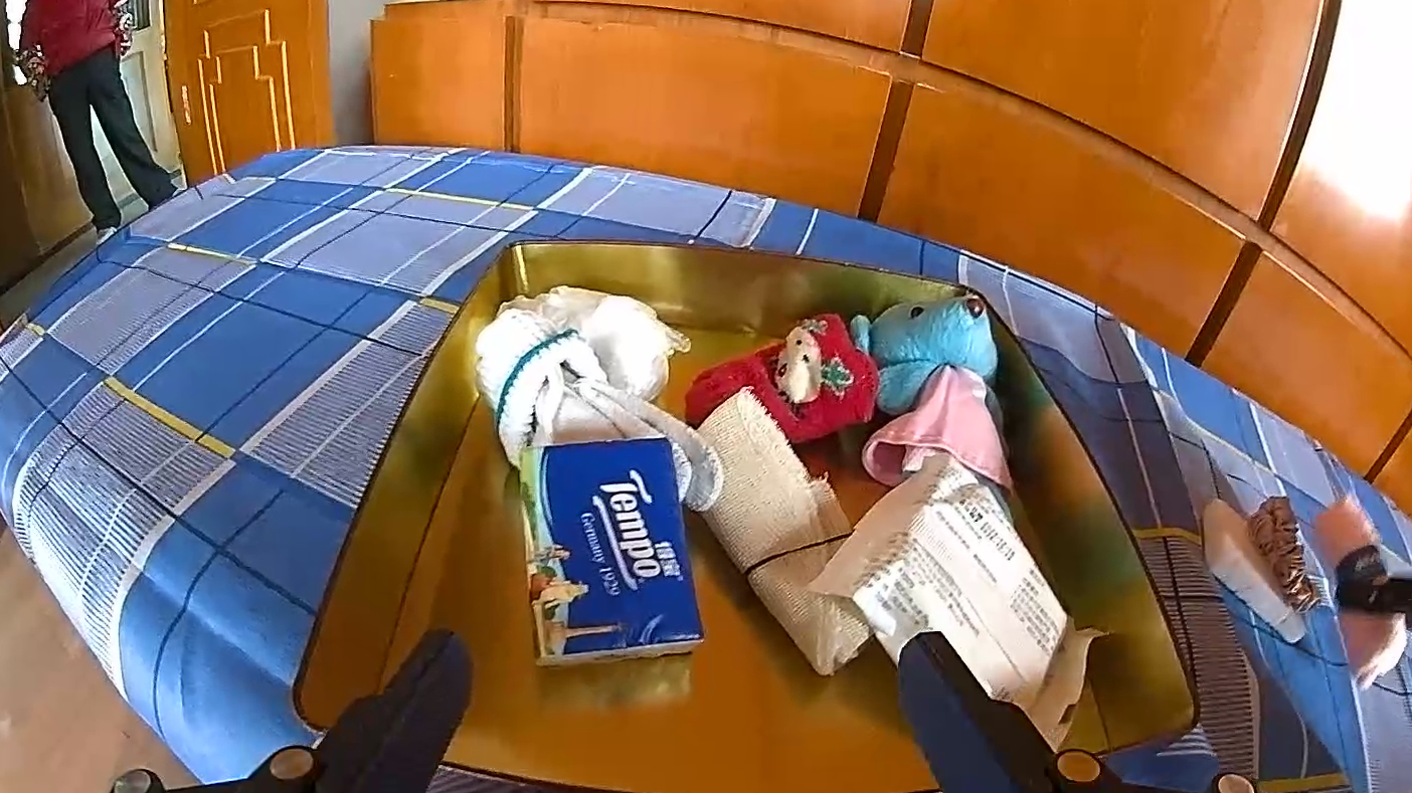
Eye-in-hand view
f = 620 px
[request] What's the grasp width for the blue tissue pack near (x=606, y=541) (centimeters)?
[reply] 5.1 cm
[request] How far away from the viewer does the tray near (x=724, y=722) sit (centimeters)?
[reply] 19.1 cm
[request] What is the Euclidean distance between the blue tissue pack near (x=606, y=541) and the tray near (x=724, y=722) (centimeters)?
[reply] 7.1 cm
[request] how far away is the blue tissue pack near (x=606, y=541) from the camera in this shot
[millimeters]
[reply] 194 mm
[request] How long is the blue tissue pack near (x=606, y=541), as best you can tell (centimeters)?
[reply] 7.2 cm
